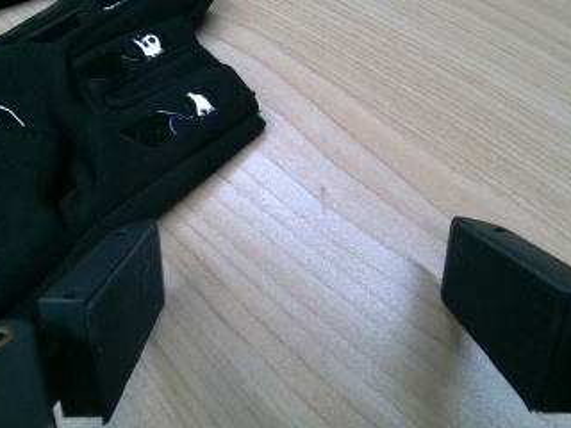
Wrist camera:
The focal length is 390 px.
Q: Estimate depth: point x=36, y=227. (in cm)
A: around 9.7cm
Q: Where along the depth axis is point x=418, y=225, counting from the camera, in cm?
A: around 11.7cm
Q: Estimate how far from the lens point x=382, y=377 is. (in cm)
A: around 9.4cm
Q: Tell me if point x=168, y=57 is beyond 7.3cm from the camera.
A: yes
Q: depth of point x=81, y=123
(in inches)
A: around 4.3in
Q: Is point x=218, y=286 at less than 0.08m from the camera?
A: no
